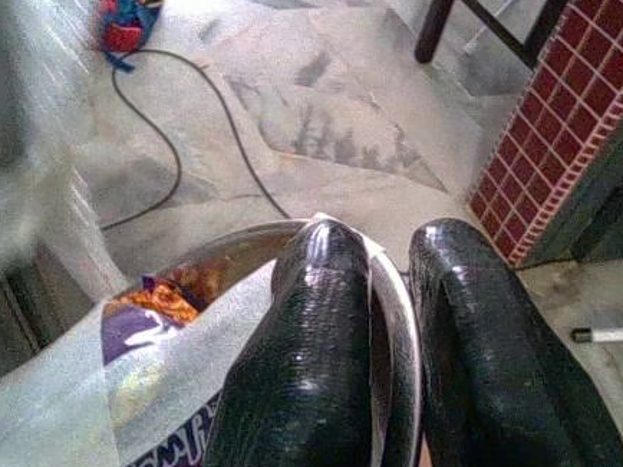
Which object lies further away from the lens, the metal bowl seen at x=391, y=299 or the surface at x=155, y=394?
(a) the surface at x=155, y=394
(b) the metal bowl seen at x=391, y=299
a
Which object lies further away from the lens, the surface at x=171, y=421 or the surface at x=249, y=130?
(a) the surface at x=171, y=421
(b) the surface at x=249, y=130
b
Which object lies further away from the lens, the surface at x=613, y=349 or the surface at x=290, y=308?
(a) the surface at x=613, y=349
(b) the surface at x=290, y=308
a
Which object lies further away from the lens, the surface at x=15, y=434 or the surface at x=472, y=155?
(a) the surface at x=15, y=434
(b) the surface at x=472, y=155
b
